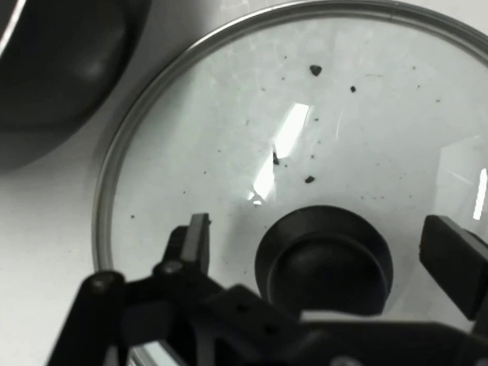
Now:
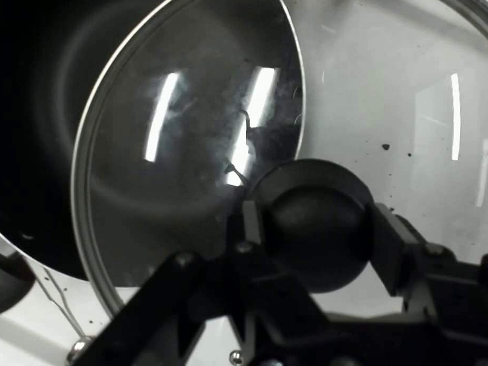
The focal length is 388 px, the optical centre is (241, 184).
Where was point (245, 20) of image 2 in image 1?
out of view
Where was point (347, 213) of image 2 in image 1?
moved
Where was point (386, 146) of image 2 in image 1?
[312, 69]
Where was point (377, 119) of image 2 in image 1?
[305, 21]
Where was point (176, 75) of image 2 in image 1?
out of view
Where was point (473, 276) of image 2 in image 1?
on the gripper
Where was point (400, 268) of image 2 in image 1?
on the gripper
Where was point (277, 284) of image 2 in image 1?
on the gripper
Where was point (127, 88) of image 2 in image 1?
out of view
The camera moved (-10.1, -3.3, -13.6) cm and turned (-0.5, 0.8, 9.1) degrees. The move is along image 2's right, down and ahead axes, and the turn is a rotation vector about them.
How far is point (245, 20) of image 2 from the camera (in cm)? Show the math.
In image 1: out of view, so can't triangulate
Depth by eye: about 20.3 cm
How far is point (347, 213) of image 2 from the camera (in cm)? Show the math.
In image 1: it moved, so can't triangulate
Depth by eye: about 15.6 cm
